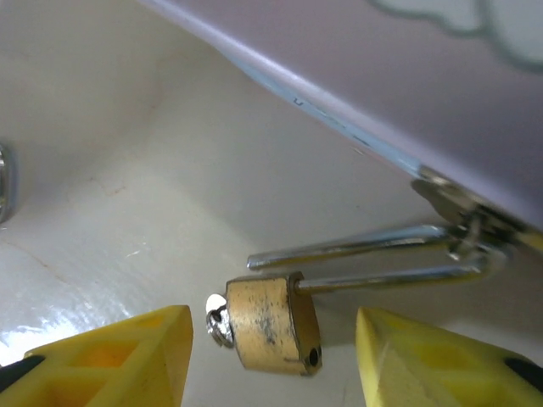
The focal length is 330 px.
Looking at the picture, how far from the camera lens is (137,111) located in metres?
0.140

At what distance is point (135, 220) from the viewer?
139mm

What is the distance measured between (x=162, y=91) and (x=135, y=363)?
0.106m

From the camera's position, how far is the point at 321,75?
1.45 inches

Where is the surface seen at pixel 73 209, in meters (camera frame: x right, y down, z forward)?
(-0.091, 0.003, 0.153)

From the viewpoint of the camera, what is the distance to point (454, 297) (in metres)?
0.095

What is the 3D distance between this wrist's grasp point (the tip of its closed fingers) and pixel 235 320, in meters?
0.017

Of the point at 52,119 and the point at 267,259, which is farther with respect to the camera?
the point at 52,119

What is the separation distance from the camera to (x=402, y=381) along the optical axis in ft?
0.206

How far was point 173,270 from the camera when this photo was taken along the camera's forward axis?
0.132m

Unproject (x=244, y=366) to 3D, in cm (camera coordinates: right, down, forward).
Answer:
(-0.8, 5.4, 10.8)

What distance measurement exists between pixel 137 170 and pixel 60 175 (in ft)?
0.156

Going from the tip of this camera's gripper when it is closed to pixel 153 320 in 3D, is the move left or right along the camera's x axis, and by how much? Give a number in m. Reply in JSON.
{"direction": "left", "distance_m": 0.030}

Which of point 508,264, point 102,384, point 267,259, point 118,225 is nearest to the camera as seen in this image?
point 102,384

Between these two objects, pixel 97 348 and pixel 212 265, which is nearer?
pixel 97 348

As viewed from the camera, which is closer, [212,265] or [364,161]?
[364,161]

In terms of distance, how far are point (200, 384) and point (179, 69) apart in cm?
12.3

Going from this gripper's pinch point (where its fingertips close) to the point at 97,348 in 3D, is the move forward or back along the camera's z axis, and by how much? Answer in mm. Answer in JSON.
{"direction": "back", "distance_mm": 23}

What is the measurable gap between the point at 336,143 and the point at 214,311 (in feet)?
0.244

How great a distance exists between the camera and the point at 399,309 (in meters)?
0.100

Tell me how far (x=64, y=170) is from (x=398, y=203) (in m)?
0.147

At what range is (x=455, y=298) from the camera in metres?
0.095

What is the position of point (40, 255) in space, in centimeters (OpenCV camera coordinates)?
(-11.2, 2.6, 16.2)

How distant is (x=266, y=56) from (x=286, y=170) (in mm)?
76

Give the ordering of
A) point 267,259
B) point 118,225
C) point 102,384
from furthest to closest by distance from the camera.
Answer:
point 118,225, point 267,259, point 102,384

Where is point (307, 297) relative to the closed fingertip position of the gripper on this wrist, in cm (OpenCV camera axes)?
(1.0, -0.5, 0.9)

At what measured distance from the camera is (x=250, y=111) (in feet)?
0.393
